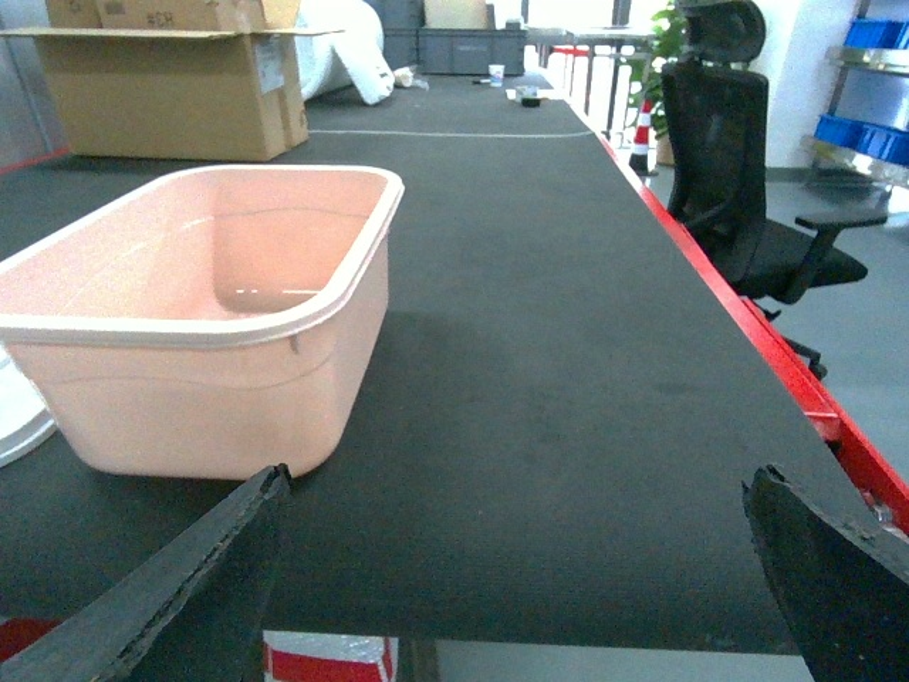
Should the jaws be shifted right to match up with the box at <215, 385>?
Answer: no
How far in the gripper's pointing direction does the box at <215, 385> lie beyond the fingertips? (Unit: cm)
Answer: 20.2 cm
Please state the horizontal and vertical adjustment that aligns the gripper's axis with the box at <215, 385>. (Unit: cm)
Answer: 15.8 cm left / 11.3 cm down
